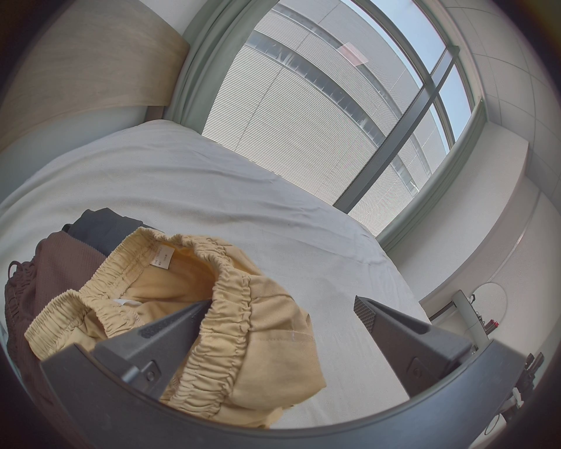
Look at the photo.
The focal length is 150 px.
what depth is the surface at <299, 170> at
A rough figure will do. Reply in plain English. Answer: It's about 47in away.
Depth difference? the surface at <323, 198> vs. the surface at <270, 256>. A rough figure will do. Reply in plain English. Answer: The surface at <323, 198> is farther by 42in.
The surface at <275, 89> is how far from the camera? A rough figure will do. Reply in plain English. Answer: 31in or so.
Estimate depth: the surface at <188, 138>. A rough figure will do. Reply in plain English. Answer: Somewhere near 24in.
